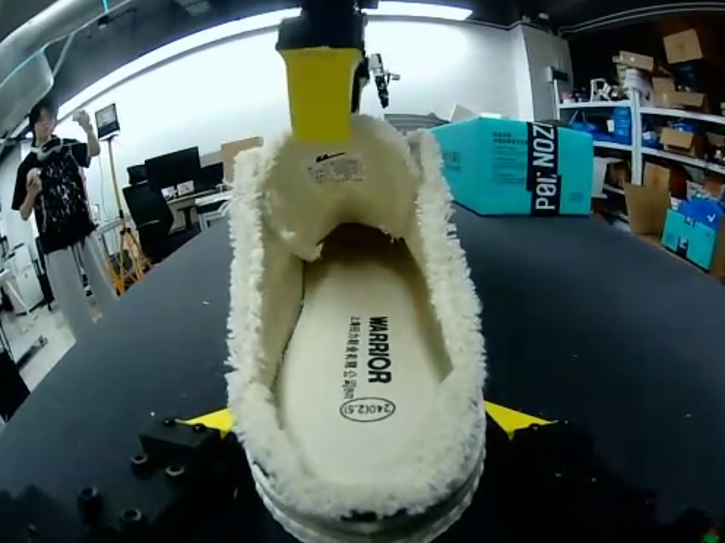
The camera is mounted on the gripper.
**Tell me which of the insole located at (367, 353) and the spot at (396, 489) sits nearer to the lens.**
spot at (396, 489)

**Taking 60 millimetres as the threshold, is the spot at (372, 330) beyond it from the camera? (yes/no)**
Yes

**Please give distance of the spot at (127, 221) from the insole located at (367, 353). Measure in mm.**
3224

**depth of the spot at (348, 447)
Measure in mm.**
69

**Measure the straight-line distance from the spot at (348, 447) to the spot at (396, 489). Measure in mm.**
27

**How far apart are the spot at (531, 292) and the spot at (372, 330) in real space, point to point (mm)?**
142

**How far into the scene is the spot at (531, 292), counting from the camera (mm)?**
201

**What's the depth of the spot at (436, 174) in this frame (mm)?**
109

